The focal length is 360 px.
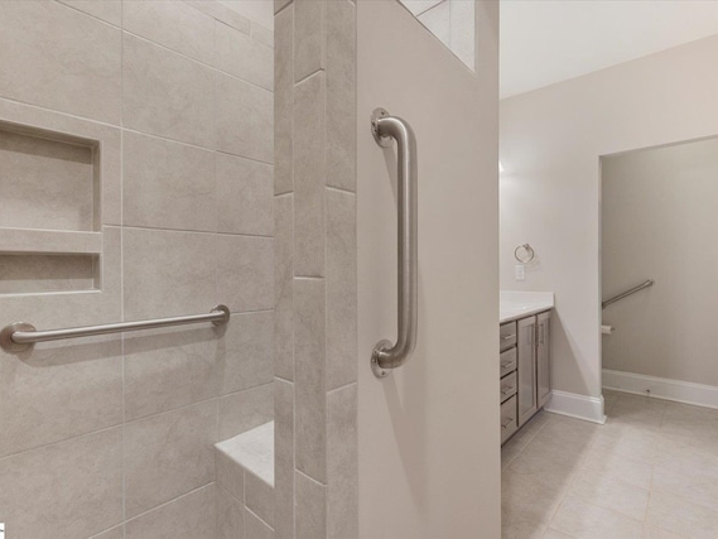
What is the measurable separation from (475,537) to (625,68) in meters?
3.32

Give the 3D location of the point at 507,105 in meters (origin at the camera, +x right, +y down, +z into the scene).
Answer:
(1.38, -1.52, 3.37)

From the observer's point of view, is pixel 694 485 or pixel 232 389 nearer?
pixel 232 389

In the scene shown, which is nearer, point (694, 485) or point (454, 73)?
point (454, 73)

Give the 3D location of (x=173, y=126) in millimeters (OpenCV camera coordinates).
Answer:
(-650, -499, 1276)

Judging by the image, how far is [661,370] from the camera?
3293 mm

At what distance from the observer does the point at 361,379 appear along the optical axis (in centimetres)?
75

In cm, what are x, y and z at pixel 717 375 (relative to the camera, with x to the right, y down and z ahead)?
(298, 88, 302)

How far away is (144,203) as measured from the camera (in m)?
1.21

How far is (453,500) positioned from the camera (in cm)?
107

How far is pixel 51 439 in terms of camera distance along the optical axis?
3.42 feet

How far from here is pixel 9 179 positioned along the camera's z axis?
100cm

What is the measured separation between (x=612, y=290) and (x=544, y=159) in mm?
1512

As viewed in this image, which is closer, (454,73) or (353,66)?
(353,66)

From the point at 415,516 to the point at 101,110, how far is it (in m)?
1.46

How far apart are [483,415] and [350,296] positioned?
0.82 metres

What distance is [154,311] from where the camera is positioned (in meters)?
1.24

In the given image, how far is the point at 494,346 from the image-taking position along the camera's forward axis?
130 centimetres

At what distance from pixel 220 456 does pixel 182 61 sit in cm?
144

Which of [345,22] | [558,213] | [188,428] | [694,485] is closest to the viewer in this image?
[345,22]

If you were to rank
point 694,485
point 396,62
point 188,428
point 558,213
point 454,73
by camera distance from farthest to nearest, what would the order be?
point 558,213, point 694,485, point 188,428, point 454,73, point 396,62

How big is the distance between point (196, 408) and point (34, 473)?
45 centimetres

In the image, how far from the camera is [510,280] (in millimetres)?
3369
